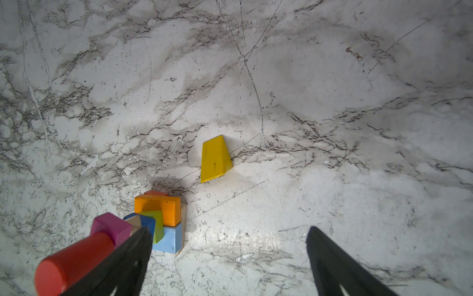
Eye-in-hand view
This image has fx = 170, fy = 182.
Question: Judged from the camera's view, is the sentence 'the orange brick at [146, 201] is not on the gripper's right' false or true?
Answer: True

Question: If you removed whichever of the yellow wedge block at [217, 164] or the orange brick at [146, 201] is further right in the image, which would remain?
Answer: The orange brick

